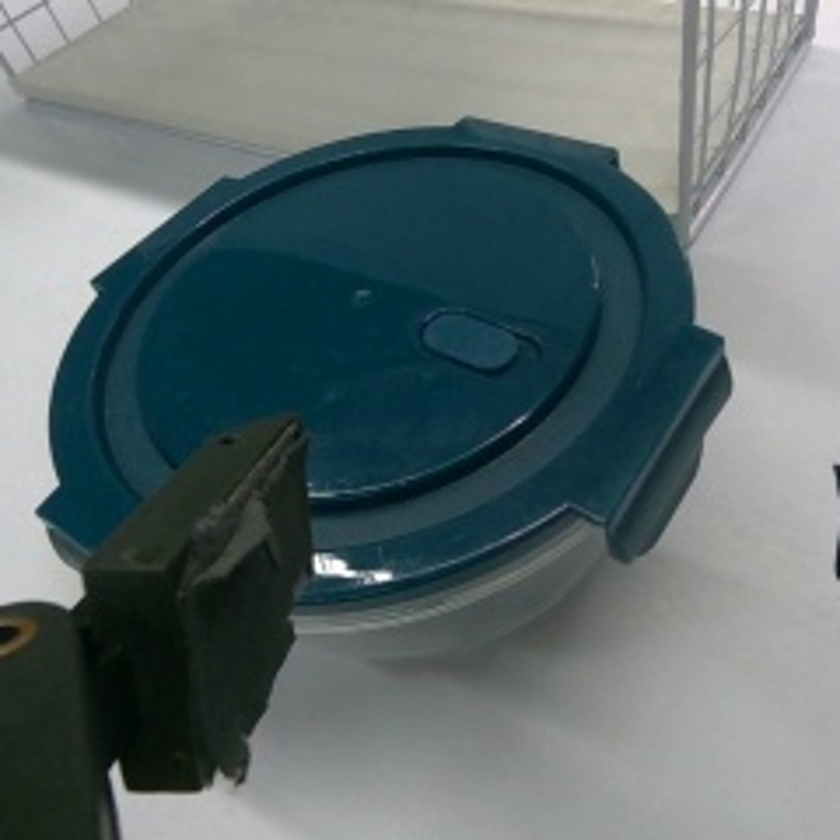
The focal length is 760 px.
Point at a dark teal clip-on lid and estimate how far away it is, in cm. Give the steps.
Position in the image: (421, 288)
Edges: (49, 426), (690, 313)
Apparent span = sqrt((690 - 49)**2 + (426 - 313)**2) = 651 px
Physical span ~ 14.1 cm
Depth = focal length * physical span / apparent span = 760 * 14.1 / 651 = 16.5 cm
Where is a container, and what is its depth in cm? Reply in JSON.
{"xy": [652, 78], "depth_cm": 32.5}
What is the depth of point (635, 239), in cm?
17.7
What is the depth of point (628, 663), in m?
0.187
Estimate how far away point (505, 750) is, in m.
0.178
